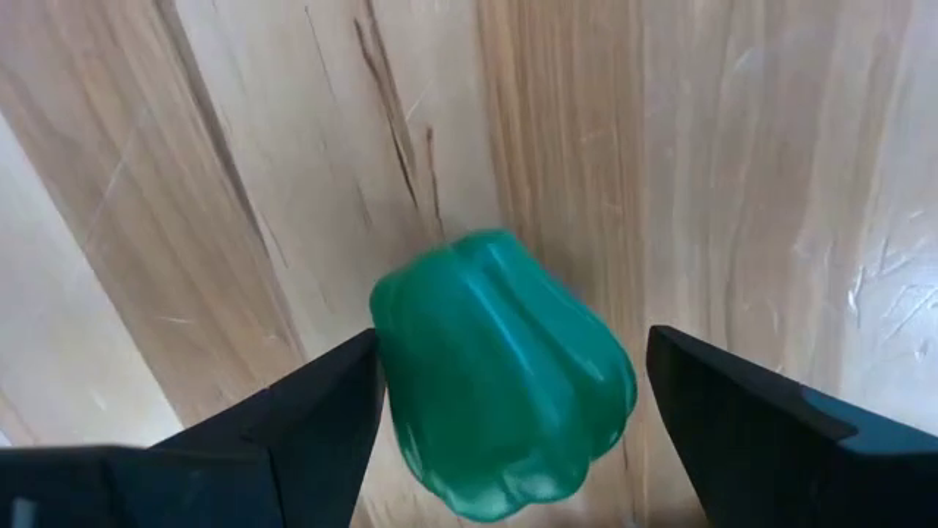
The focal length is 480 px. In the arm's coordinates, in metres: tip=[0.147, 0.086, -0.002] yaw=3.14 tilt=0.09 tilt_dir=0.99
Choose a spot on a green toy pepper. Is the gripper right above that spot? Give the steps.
Green toy pepper: at (503, 371)
Where the gripper would land: (525, 346)
Error right in the image ≈ -0.005 m
Error up in the image ≈ 0.009 m, ignoring height (the point only appears below the landing spot because of the viewpoint)
Image right, in the arm's axes = (cos(yaw), sin(yaw)) = (cos(3.14), sin(3.14)) = (-1.000, 0.002)
Image up, in the arm's axes = (-sin(yaw), cos(yaw)) = (-0.002, -1.000)
Move = error right × image right + error up × image up = -0.005 × (-1.000, 0.002) + 0.009 × (-0.002, -1.000) = (0.005, -0.009) m
Goal = tip + move = (0.147, 0.086) + (0.005, -0.009) = (0.152, 0.077) m
Distance to move = √(0.005² + (-0.009)²) = 0.010 m
Lined up (within 0.02 m)? 0.010 < 0.02, so yes
